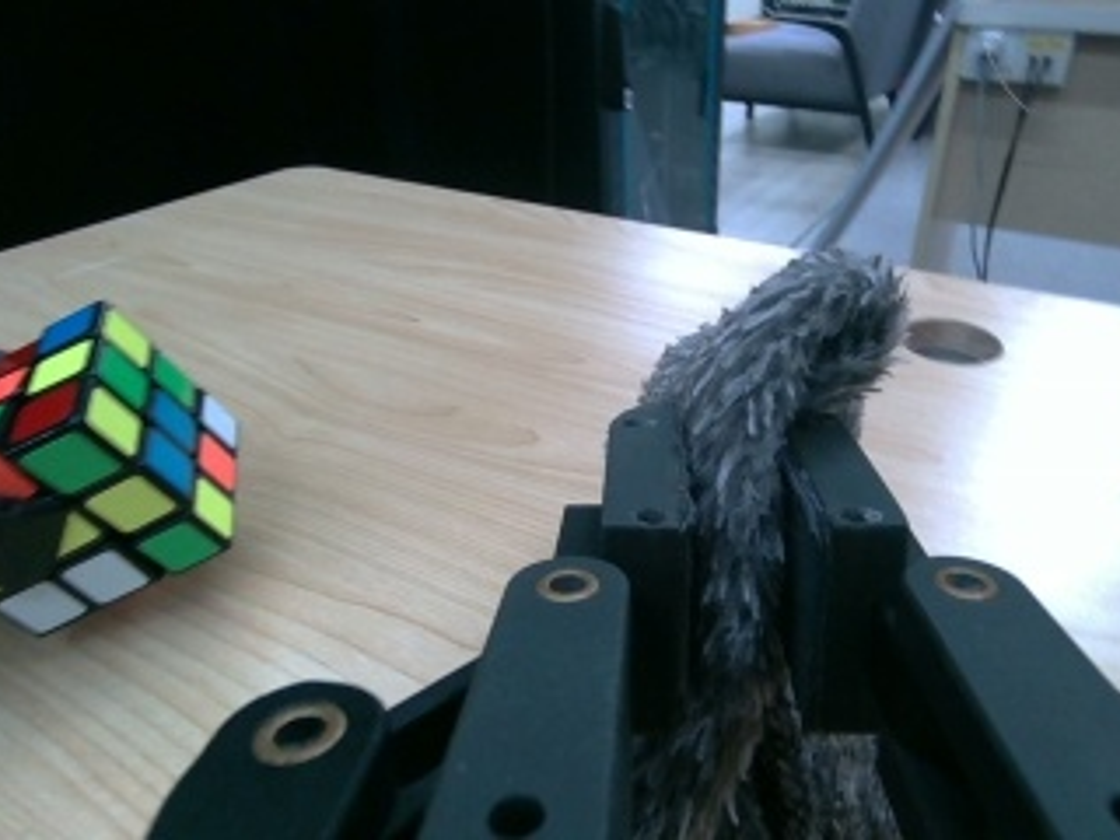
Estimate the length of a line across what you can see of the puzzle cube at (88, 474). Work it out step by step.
Physical span: about 7.1 cm
Endpoints: (29, 345), (140, 586)
Apparent span = sqrt((140 - 29)^2 + (586 - 345)^2) = 265 px
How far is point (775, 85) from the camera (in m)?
3.00
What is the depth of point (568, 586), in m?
0.07
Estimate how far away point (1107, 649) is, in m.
0.22
